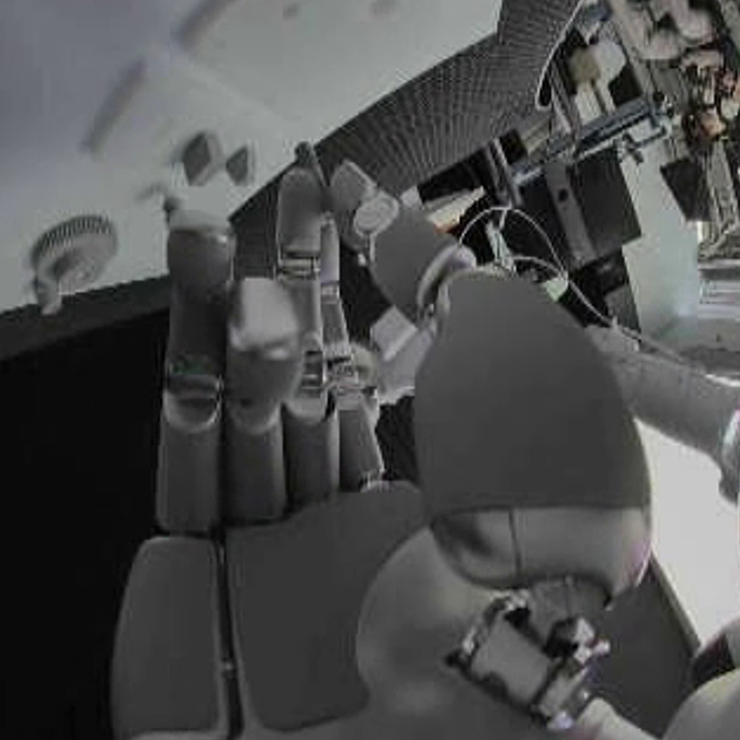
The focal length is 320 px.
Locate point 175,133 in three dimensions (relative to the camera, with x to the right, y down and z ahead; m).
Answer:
(-0.107, -0.096, 0.130)

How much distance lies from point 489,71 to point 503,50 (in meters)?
0.03

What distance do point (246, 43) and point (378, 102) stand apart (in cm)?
15.0

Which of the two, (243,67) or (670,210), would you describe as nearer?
(243,67)

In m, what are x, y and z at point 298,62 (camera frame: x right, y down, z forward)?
(-0.040, -0.126, 0.129)

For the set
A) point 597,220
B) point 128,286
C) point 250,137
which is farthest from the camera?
point 597,220

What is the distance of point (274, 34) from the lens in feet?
0.34

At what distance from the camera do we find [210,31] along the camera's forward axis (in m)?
0.09

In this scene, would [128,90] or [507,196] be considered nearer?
[128,90]

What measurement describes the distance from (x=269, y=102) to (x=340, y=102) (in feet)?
0.20

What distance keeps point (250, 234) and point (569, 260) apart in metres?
1.12

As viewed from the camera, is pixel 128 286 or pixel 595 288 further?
pixel 595 288

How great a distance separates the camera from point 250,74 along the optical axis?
120mm

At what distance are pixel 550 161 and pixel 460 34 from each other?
1.03 meters

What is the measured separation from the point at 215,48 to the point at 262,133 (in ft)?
0.28

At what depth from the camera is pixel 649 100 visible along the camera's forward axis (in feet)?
2.13

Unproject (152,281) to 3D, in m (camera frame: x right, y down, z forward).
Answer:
(-0.253, -0.072, 0.310)

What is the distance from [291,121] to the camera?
0.18 meters

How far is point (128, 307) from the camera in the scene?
1.095 feet

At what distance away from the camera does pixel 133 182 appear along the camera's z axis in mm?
145

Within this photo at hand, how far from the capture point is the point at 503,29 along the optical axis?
17.8cm

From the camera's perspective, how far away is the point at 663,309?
7.439 feet

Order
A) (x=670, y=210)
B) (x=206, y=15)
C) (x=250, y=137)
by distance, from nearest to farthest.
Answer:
(x=206, y=15)
(x=250, y=137)
(x=670, y=210)
